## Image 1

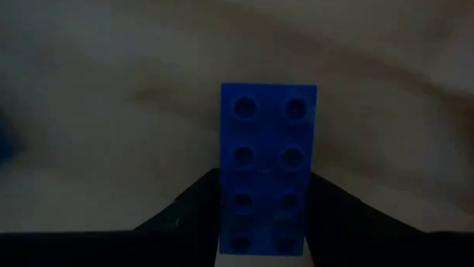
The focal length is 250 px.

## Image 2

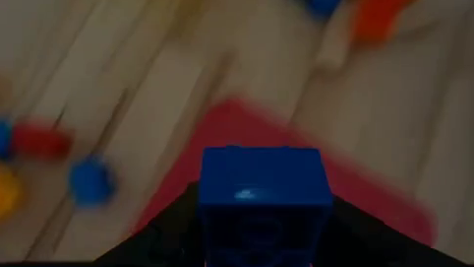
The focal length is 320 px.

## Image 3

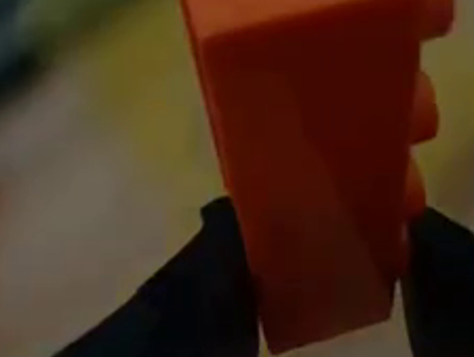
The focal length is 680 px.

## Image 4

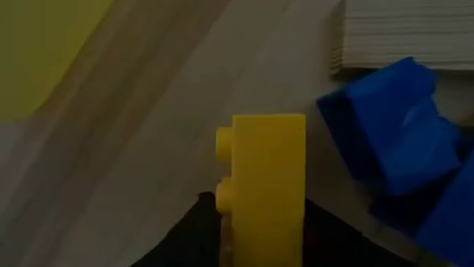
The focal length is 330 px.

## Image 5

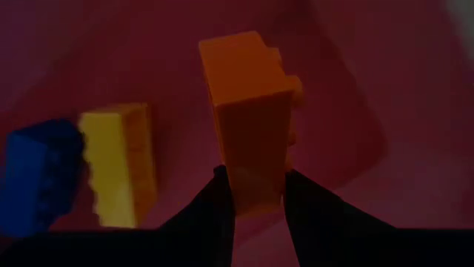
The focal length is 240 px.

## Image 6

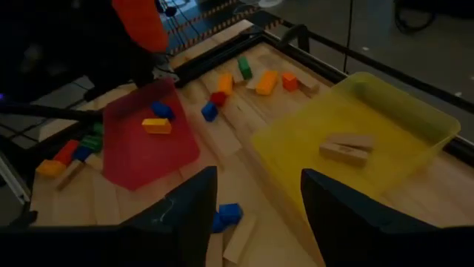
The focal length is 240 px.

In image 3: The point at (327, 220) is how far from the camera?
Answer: 8.2 cm
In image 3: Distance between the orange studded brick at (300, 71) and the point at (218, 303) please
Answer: 2.6 cm
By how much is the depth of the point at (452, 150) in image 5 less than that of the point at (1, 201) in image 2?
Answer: 7.5 cm
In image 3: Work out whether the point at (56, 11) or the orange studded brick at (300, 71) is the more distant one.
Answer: the point at (56, 11)
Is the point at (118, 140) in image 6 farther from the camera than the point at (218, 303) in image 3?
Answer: yes
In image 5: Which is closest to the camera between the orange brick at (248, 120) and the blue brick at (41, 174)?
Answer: the orange brick
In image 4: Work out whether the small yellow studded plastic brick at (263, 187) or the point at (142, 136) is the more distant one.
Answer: the point at (142, 136)
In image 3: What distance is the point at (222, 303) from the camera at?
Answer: 7.3 cm
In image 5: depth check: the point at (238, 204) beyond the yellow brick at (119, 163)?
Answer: no
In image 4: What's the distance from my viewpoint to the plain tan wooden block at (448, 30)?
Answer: 10.4 cm
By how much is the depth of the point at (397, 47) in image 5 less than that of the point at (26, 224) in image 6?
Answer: 36.7 cm
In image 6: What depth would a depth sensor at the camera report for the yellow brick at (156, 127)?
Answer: 55.6 cm
